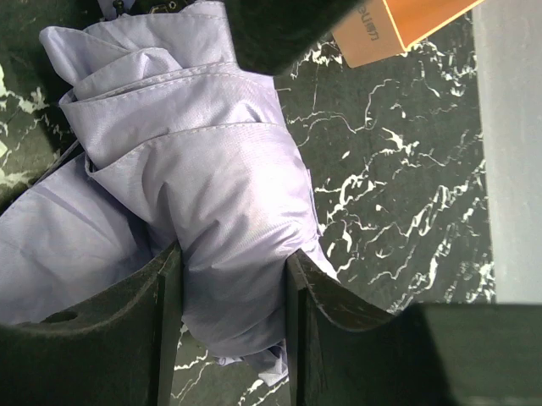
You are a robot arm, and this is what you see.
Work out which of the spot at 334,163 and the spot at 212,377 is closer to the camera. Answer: spot at 212,377
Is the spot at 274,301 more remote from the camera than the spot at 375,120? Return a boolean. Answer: False
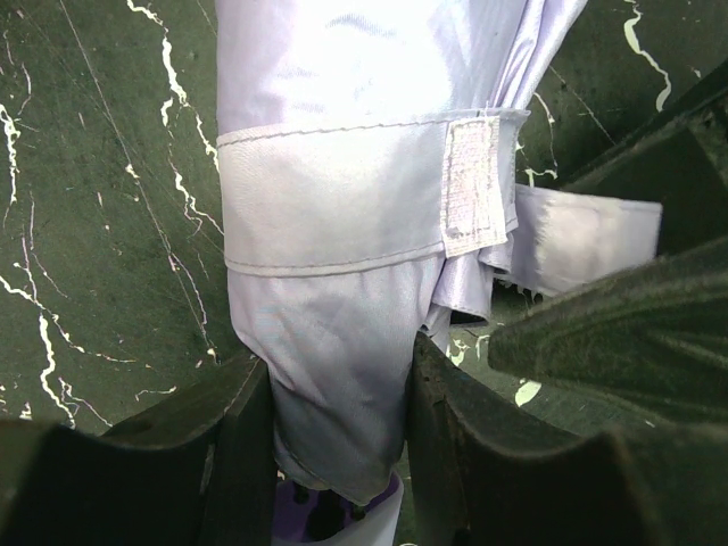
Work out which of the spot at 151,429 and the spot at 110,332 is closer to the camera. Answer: spot at 151,429
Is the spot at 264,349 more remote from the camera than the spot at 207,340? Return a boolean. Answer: False
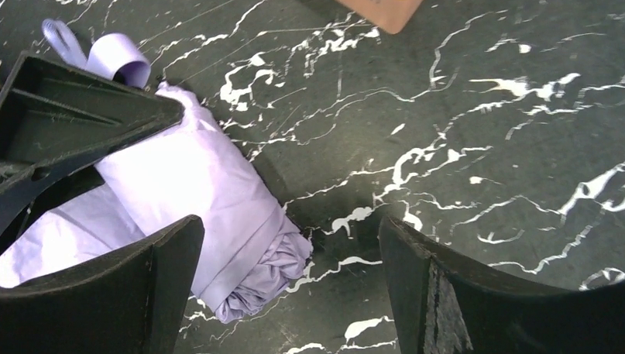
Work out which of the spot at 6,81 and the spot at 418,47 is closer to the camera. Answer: spot at 6,81
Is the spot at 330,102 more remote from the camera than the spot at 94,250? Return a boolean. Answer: True
